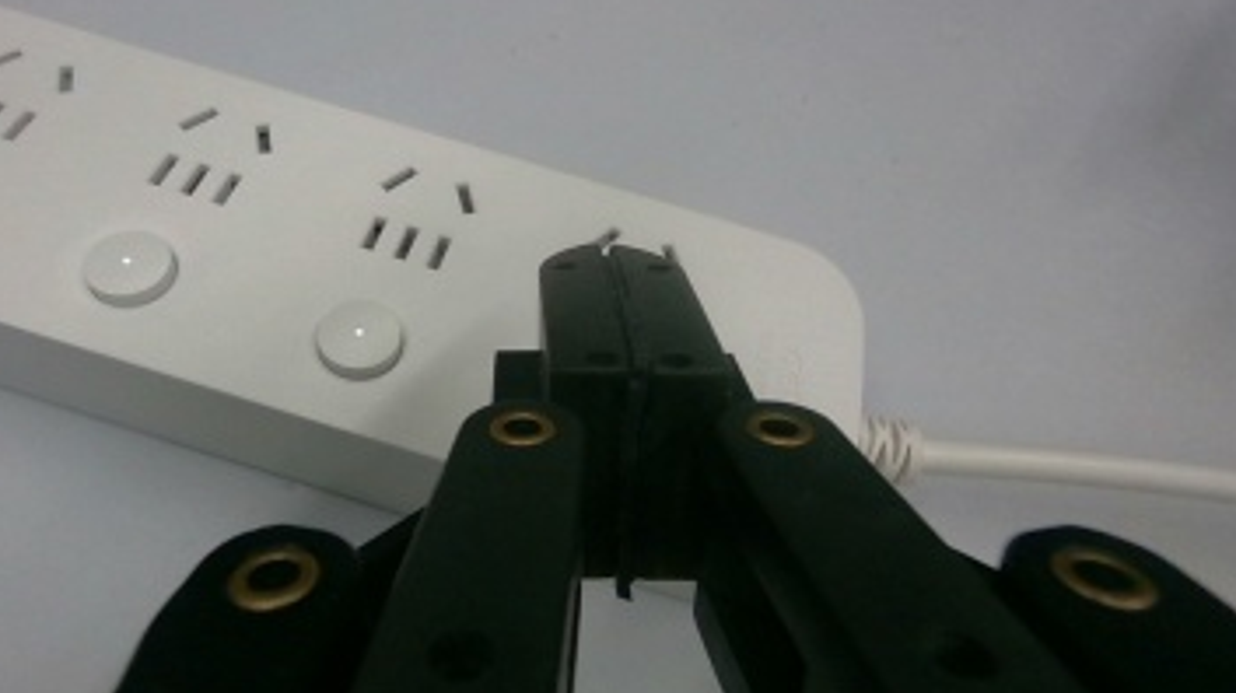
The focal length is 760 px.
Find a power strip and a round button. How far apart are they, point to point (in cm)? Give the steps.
Power strip: at (218, 260), depth ≈ 13.6 cm
Round button: at (362, 334), depth ≈ 13.0 cm
Difference in the image plane ≈ 3.0 cm
Depth difference = 13.6 − 13.0 = 0.6 cm
Straight-line distance = √(difference in the image plane² + depth difference²) = √(3.0² + 0.6²) = 3.1 cm
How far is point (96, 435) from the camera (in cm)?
14.8
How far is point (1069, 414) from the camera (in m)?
0.18
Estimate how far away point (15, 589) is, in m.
0.13
